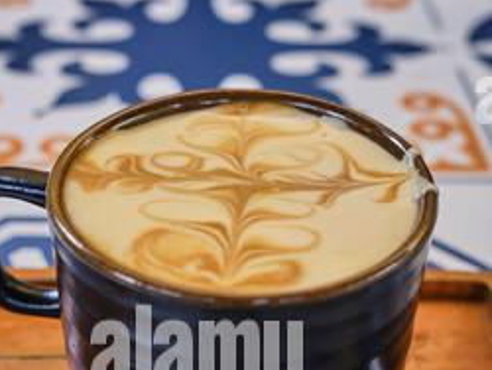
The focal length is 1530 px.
Prompt: length the cup rim near x=233, y=97 please
Tell me briefly.
Response: Estimated 10.6 cm.

Prompt: At what distance from the camera does the cup rim near x=233, y=97 appear? Tell me briefly.
Response: The cup rim near x=233, y=97 sits about 44.2 cm away.

